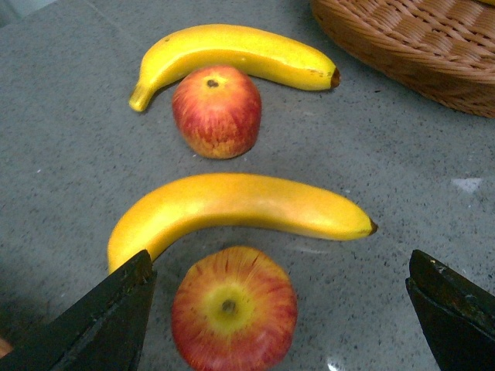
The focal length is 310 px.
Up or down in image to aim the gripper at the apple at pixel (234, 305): down
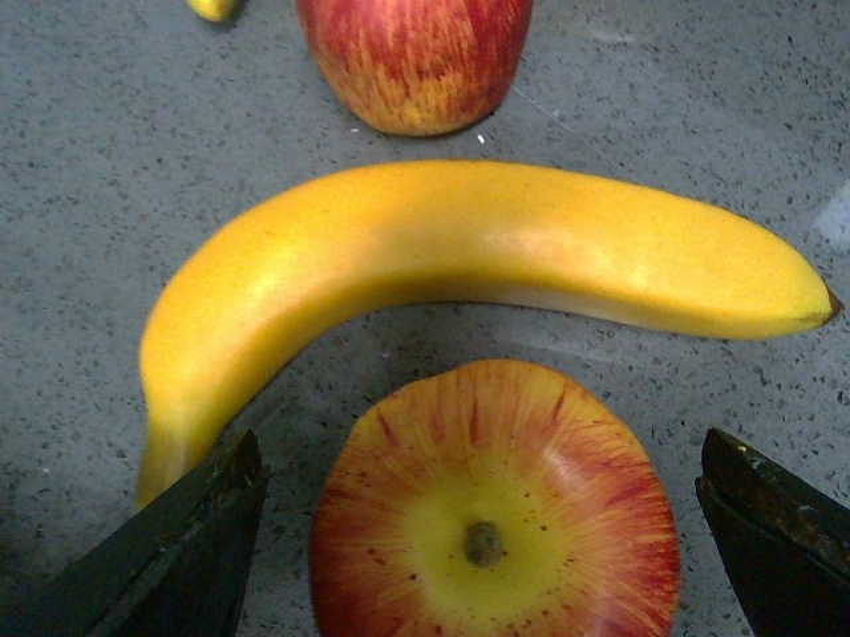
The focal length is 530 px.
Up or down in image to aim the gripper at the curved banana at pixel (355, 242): up
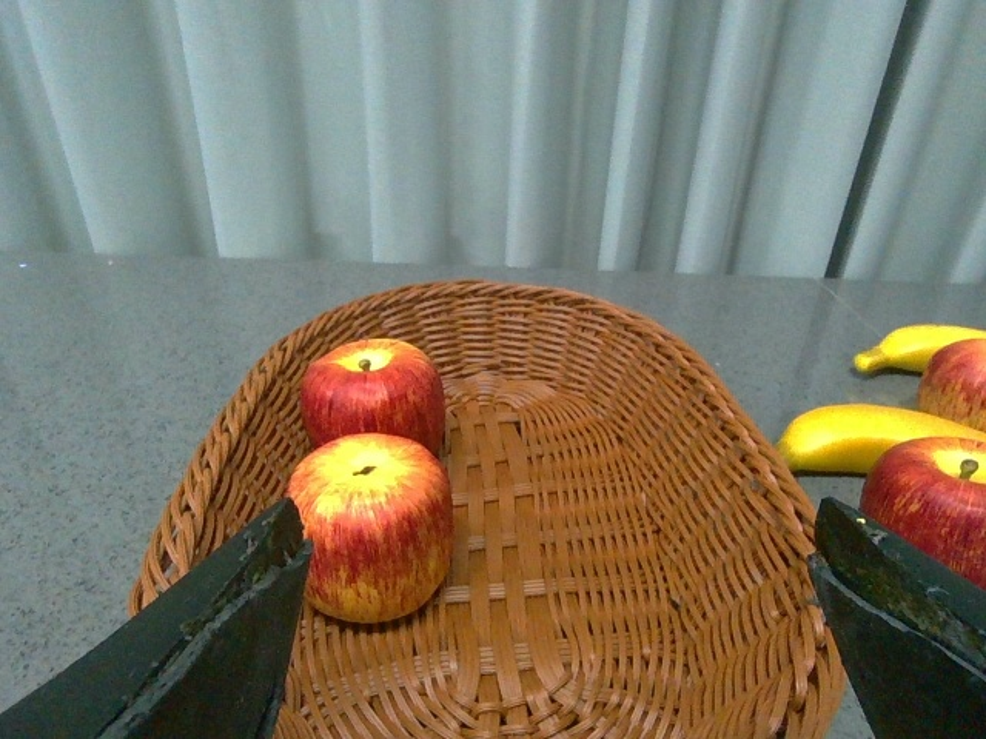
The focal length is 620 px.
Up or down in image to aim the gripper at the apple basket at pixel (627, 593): down
